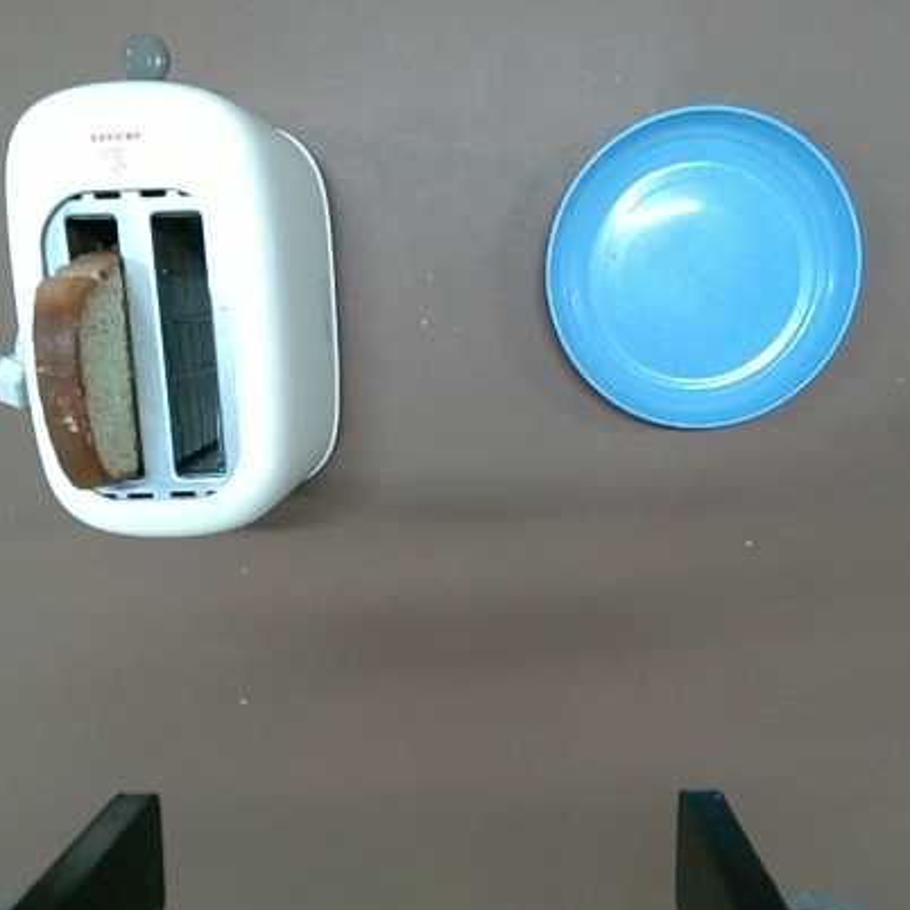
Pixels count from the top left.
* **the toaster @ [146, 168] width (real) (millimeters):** 179
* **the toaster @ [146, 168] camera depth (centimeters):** 41
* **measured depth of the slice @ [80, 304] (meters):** 0.38
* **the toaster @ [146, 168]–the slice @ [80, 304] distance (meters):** 0.08
